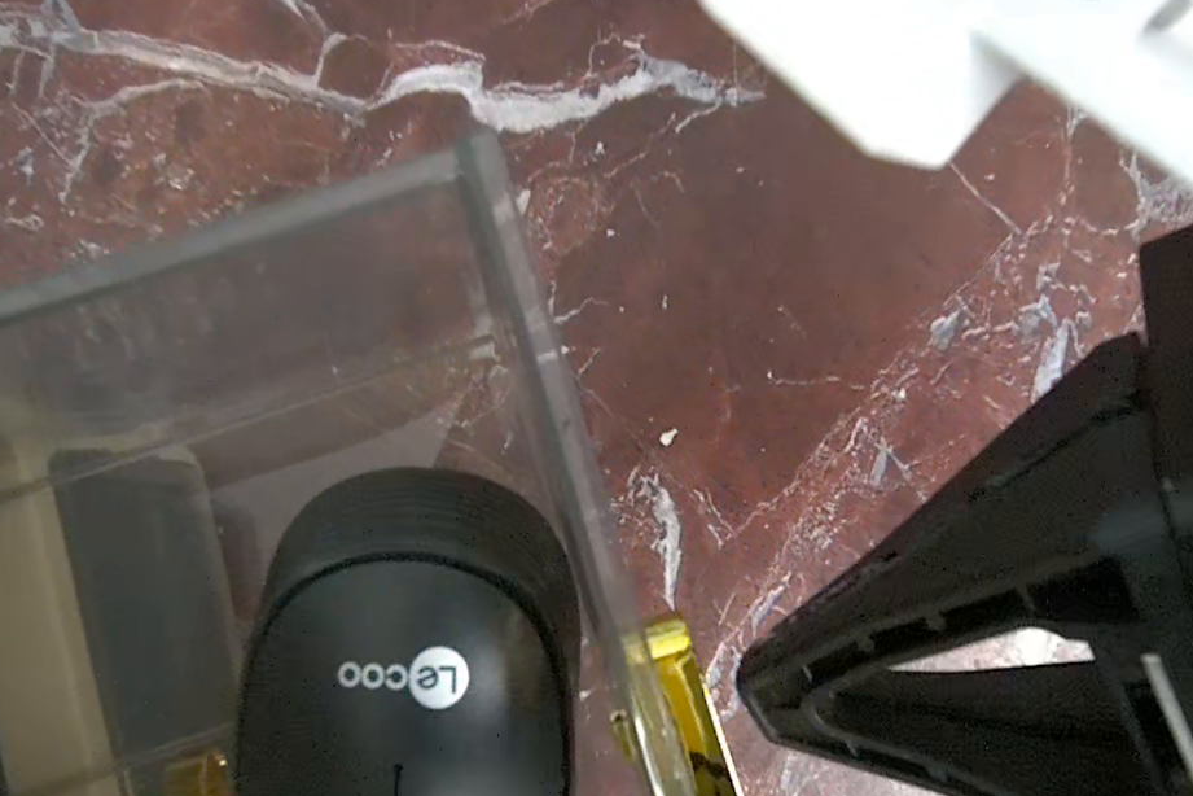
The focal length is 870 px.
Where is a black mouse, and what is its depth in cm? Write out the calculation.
Pixel: (403, 720)
Endpoints: (235, 760), (570, 778)
Apparent size = √((570 − 235)² + (778 − 760)²) = 335 px
Actual size ≈ 5.4 cm
Depth = focal length × actual size ÷ apparent size = 870 × 5.4 ÷ 335 = 14.0 cm
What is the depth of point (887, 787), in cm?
25.1
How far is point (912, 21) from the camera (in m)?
0.077
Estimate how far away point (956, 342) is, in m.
0.256
